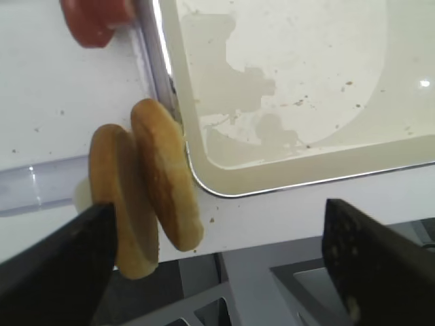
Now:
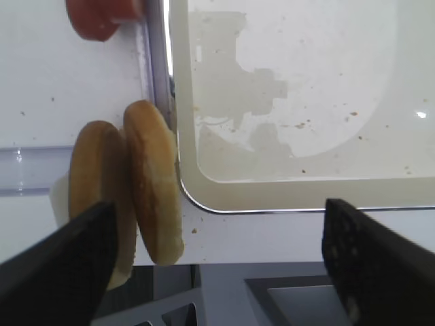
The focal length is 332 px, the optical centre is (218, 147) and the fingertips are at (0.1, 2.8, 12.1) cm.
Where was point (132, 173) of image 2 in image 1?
[145, 169]
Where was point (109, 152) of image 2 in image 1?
[122, 150]
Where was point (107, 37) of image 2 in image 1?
[105, 43]
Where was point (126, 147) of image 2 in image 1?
[136, 146]
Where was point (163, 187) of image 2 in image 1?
[176, 173]
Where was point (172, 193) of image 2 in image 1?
[185, 177]
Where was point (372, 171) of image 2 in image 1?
[375, 137]
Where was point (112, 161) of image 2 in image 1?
[126, 158]
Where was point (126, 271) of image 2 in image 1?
[153, 260]
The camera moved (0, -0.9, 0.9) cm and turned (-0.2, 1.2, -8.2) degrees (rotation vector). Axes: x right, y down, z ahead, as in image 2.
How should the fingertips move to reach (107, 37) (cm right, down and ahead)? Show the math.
Same point in image 1: (105, 43)
Lens distortion: small
Corrected for the turn = (105, 43) rotated by (0.2, -1.2, 8.2) degrees = (113, 25)
Parallax in y = 25 - 37 = -12 px
Pixels from centre = 25 - 147 = -122 px
Depth = (focal length * move down - pixels from centre * move ahead) / parallax = (332 * (-0.9) - (-122) * 0.9) / (-12) = (-298.8 - (-109.8)) / (-12) = -189 / (-12) = 15.8 cm
Right of the camera = (x - centre x) * depth / focal length = (107 - 218) * 15.8 / 332 = -5.3 cm
Down from the camera = (y - centre y) * depth / focal length = (37 - 147) * 15.8 / 332 = -5.2 cm
Offset = (right, down, depth) - fingertips = (-5.3, -5.2, 15.8) - (0.1, 2.8, 12.1) = (-5.4, -8.0, 3.7) cm
Would the fingertips close on that exact spot? no
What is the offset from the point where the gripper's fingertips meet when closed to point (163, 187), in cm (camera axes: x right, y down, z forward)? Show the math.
Same point in image 1: (176, 173)
Lens distortion: small
Corrected for the turn = (176, 173) rotated by (0.2, -1.2, 8.2) degrees = (166, 165)
Parallax in y = 165 - 187 = -22 px
Pixels from centre = 165 - 147 = 18 px
Depth = (focal length * move down - pixels from centre * move ahead) / parallax = (332 * (-0.9) - 18 * 0.9) / (-22) = (-298.8 - 16.2) / (-22) = -315 / (-22) = 14.3 cm
Right of the camera = (x - centre x) * depth / focal length = (163 - 218) * 14.3 / 332 = -2.4 cm
Down from the camera = (y - centre y) * depth / focal length = (187 - 147) * 14.3 / 332 = 1.7 cm
Offset = (right, down, depth) - fingertips = (-2.4, 1.7, 14.3) - (0.1, 2.8, 12.1) = (-2.5, -1.1, 2.2) cm
Would the fingertips close on that exact spot? no
